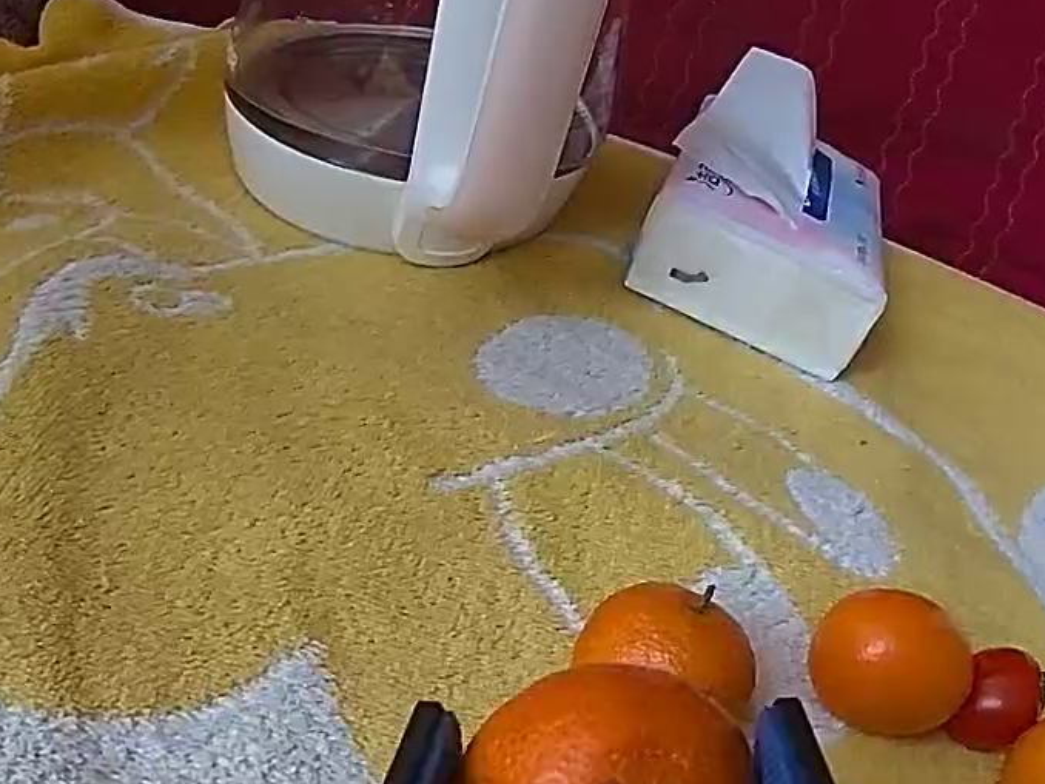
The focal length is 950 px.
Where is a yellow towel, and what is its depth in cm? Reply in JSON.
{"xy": [3, 519], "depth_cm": 18.3}
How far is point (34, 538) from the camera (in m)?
0.184
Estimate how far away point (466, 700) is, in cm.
20.4
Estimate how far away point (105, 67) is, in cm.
30.8
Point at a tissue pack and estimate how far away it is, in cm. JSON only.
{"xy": [757, 242], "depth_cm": 33.3}
